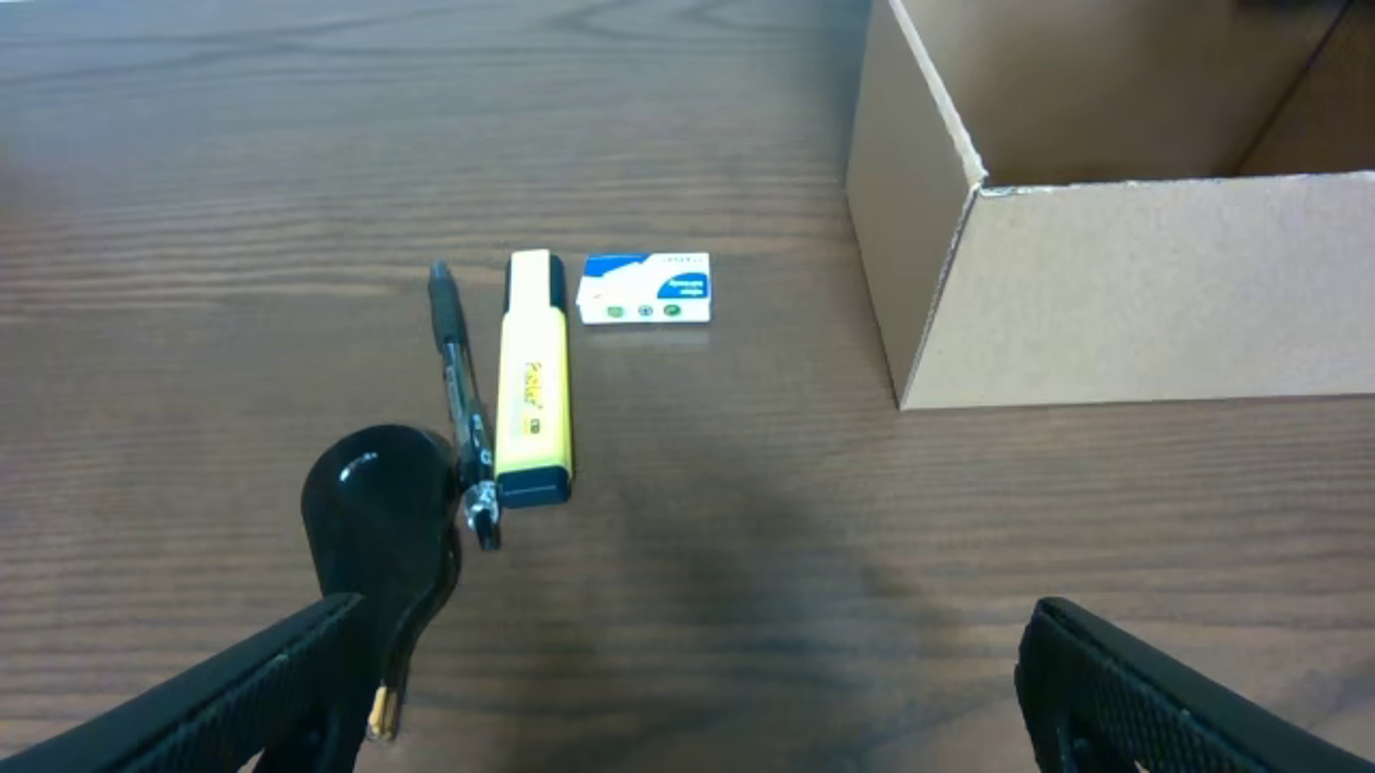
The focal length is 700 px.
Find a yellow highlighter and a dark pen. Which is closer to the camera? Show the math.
Yellow highlighter: at (531, 387), depth ≈ 24.9 cm
Dark pen: at (445, 310), depth ≈ 28.3 cm
Comparison: 24.9 < 28.3
Closer to the camera: yellow highlighter
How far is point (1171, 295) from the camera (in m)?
0.212
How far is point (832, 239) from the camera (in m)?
0.317
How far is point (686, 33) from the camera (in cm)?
44.3
